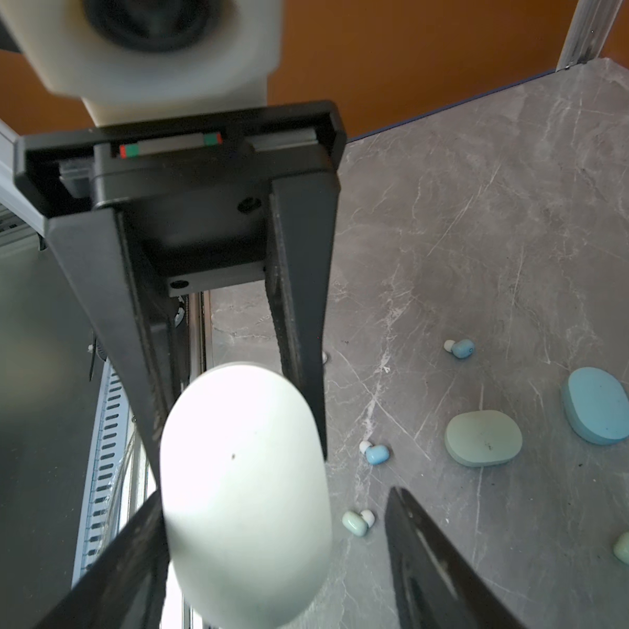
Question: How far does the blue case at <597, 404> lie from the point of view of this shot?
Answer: 29.6 centimeters

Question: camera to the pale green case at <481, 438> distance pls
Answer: 30.1 centimeters

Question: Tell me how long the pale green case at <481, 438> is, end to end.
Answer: 6.3 centimeters

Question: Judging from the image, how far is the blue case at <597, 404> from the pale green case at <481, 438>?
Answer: 9.9 centimeters

